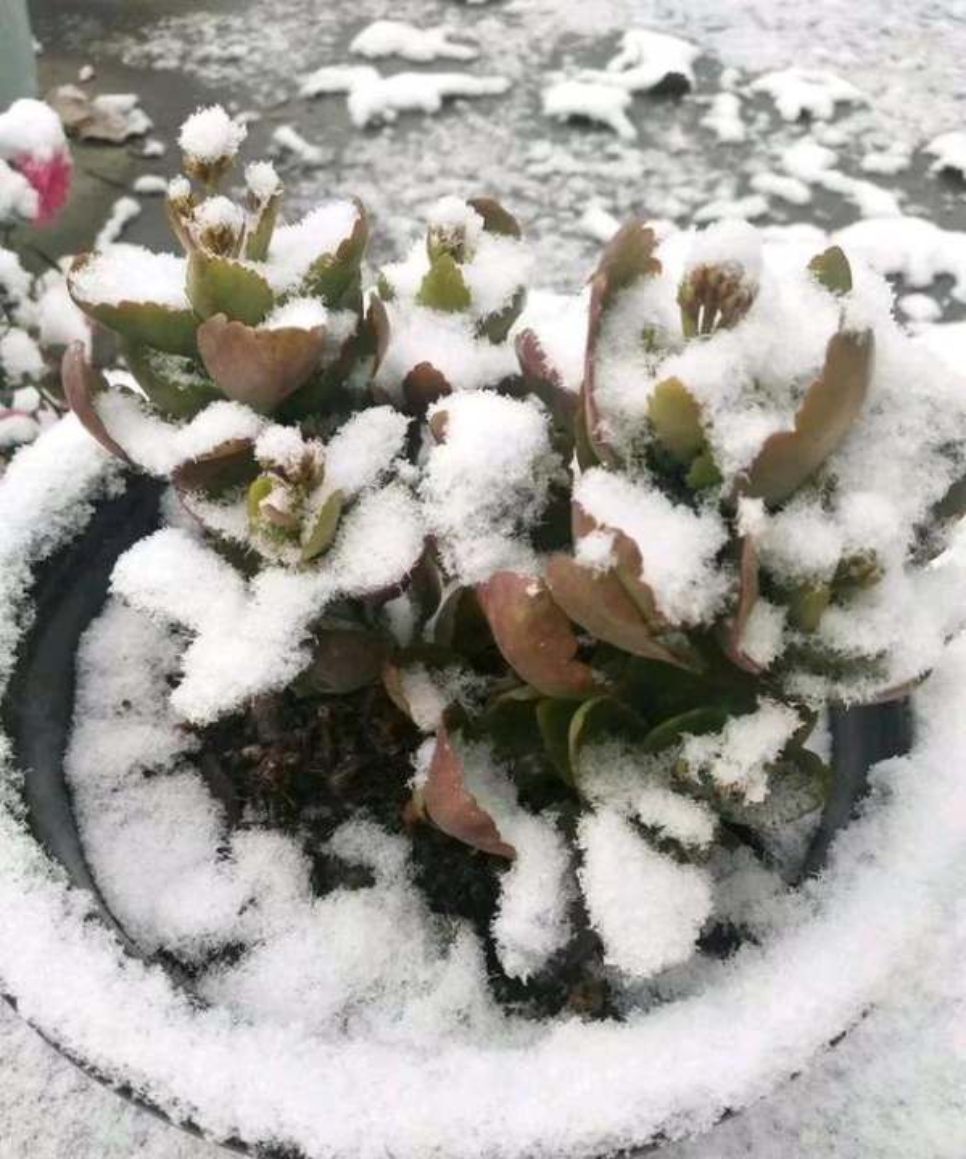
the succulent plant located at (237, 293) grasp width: 8 cm
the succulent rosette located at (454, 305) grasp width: 4 cm
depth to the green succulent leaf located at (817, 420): 46 cm
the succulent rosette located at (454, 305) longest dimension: 7 cm
